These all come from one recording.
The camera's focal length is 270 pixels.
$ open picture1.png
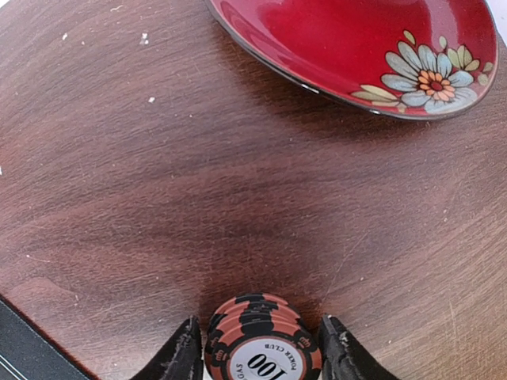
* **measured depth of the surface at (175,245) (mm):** 101
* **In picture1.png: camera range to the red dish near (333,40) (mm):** 100
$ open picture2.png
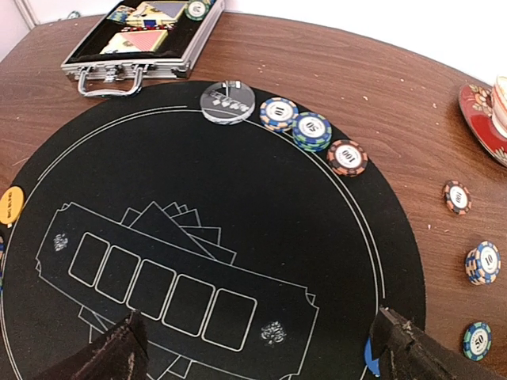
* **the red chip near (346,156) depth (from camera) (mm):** 251
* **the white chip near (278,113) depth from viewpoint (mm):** 272
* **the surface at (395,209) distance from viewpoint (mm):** 238
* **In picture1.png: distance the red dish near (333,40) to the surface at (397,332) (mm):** 130
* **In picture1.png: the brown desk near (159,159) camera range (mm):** 104
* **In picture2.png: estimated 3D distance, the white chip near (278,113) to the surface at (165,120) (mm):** 123
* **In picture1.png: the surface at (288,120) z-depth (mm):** 105
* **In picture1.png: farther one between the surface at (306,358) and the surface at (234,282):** surface at (234,282)
